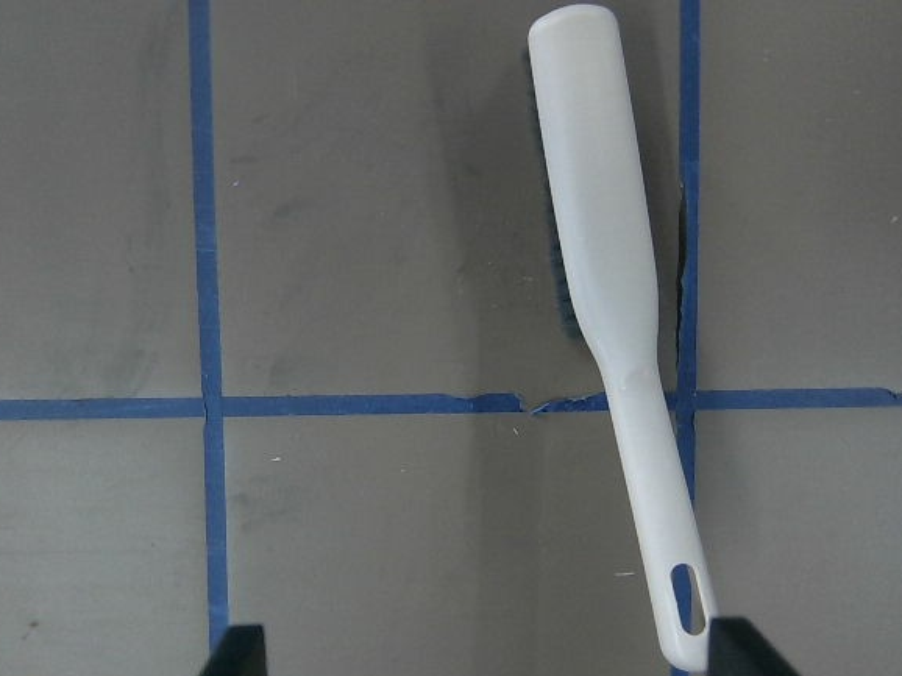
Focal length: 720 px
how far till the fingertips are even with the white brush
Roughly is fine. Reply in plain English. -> Along where the gripper points, the separation between its tips and the white brush is 157 mm.
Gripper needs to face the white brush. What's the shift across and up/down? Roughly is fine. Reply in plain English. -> Pointing the fingers straight at the white brush calls for a shift of 49 mm right and 178 mm up.
